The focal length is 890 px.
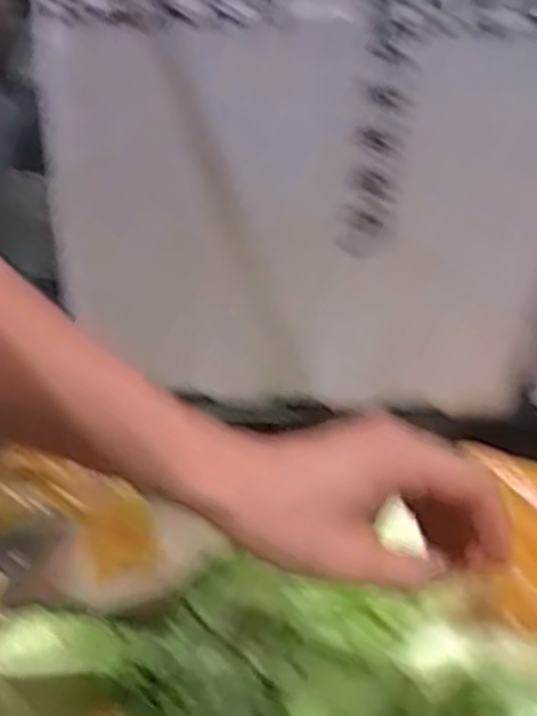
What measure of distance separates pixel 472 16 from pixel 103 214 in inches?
13.35

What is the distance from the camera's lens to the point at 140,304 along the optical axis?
32.78 inches

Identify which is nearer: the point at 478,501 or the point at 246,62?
the point at 478,501

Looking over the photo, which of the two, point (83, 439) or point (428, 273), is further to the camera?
point (428, 273)

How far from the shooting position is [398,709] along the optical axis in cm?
61.9

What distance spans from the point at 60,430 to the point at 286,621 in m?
0.324

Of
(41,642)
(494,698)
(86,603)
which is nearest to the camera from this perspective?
(494,698)

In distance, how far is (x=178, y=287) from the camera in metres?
0.797

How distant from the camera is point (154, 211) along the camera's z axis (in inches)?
29.15

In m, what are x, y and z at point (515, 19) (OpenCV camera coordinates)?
(0.163, -0.223, 0.597)

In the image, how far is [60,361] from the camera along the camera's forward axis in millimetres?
411

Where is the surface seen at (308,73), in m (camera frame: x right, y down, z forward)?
(0.027, -0.195, 0.612)

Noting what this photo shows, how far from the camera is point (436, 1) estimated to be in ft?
1.925

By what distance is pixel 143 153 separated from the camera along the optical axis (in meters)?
0.686

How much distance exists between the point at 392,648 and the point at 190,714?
0.547 ft

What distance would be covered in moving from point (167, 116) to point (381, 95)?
153 mm

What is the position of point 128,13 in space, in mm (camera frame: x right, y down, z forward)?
(-94, -230, 593)

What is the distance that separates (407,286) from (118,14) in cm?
29.8

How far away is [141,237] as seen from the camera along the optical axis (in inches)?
30.50

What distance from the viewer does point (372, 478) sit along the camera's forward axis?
402 mm

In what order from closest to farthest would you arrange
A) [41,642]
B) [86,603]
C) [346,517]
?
[346,517] < [41,642] < [86,603]

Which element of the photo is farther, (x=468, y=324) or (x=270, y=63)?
(x=468, y=324)

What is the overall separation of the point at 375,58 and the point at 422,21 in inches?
1.49
